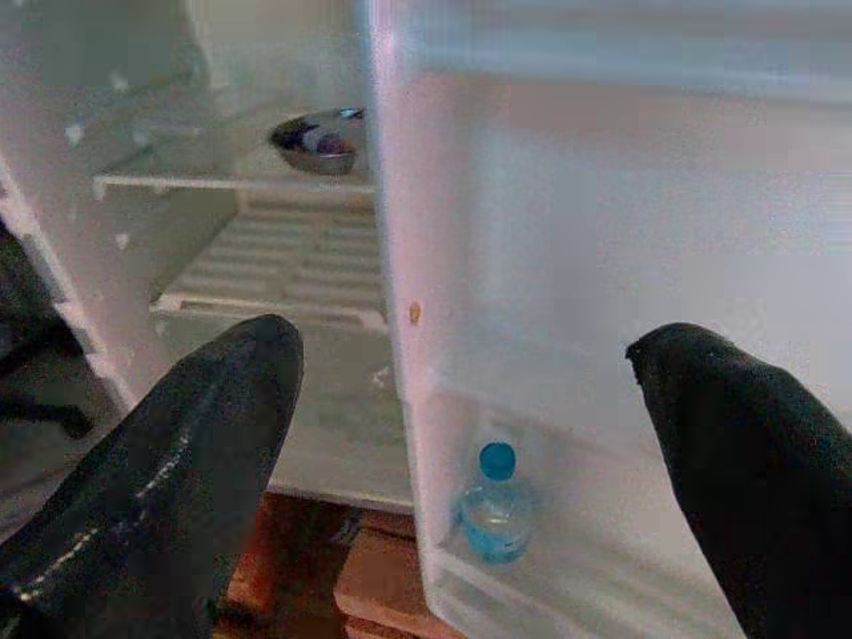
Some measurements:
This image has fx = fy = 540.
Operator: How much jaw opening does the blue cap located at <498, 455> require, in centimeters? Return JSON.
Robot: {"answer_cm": 2.9}
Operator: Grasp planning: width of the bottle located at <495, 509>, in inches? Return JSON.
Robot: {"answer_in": 2.6}
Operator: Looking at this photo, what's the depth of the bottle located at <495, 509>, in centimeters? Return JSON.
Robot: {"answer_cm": 47.4}
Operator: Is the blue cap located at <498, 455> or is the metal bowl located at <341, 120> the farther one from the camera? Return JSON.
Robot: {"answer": "metal bowl"}
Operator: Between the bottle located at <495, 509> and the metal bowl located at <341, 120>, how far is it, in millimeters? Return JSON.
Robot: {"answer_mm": 428}
